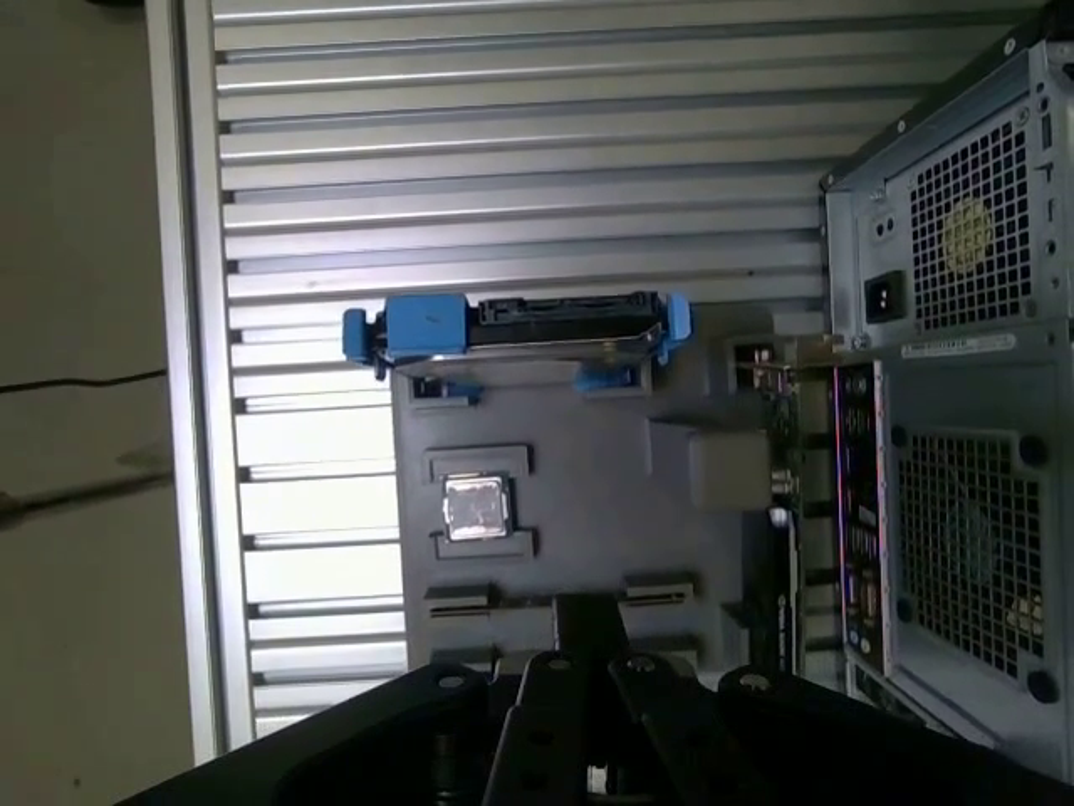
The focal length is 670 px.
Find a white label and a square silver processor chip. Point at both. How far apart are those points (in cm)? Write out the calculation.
White label: pixel (1001, 343), depth ≈ 23.9 cm
Square silver processor chip: pixel (475, 499), depth ≈ 36.1 cm
Difference across the image ≈ 21.5 cm
Depth difference = 36.1 - 23.9 = 12.2 cm
Total distance = √(difference across the image² + depth difference²) = √(21.5² + 12.2²) = 24.7 cm
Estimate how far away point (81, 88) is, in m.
1.150
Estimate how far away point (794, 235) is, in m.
0.379
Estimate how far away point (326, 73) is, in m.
0.377
